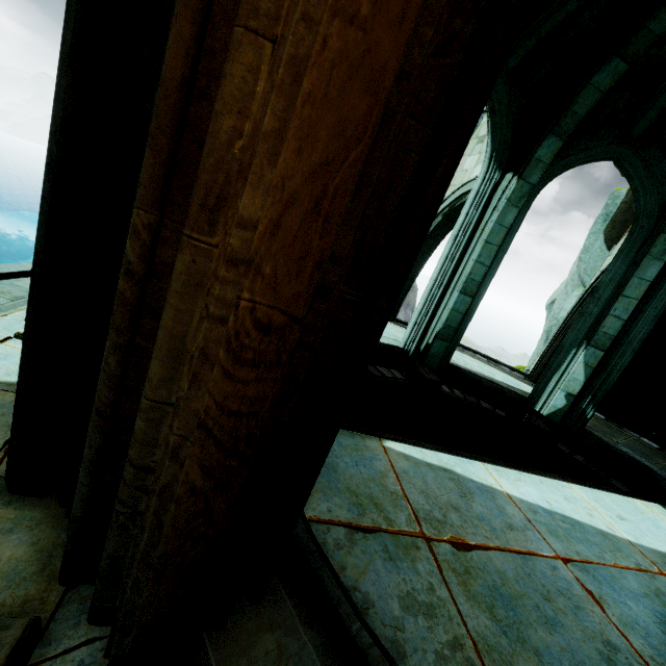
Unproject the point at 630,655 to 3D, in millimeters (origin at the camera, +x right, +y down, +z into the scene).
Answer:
(2325, 2520, 2605)

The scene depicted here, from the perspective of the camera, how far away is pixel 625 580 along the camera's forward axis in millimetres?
3445

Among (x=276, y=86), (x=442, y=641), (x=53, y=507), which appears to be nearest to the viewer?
(x=276, y=86)

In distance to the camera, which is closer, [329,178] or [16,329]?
[329,178]

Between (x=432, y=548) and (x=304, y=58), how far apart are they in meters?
3.37

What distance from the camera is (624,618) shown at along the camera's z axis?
2941mm

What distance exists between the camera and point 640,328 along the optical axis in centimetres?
723

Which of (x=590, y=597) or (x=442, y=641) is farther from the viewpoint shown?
(x=590, y=597)

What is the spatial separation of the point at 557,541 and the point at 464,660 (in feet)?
7.26

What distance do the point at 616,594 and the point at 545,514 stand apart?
906 mm

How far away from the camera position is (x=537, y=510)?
159 inches

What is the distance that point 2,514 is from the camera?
1.81 metres

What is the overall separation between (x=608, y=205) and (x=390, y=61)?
1322cm

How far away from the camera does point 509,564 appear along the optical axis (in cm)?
302

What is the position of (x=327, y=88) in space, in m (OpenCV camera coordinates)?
(-0.01, -0.56, 0.77)

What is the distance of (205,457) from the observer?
3.45 ft

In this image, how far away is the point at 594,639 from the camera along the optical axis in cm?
262

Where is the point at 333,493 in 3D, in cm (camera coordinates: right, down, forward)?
(0, 146, 302)

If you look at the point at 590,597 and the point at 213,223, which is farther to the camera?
the point at 590,597

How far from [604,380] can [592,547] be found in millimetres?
5210

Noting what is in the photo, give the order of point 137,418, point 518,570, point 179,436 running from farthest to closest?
point 518,570 → point 137,418 → point 179,436

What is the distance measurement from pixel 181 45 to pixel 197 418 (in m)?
1.14

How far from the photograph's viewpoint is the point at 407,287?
445 inches
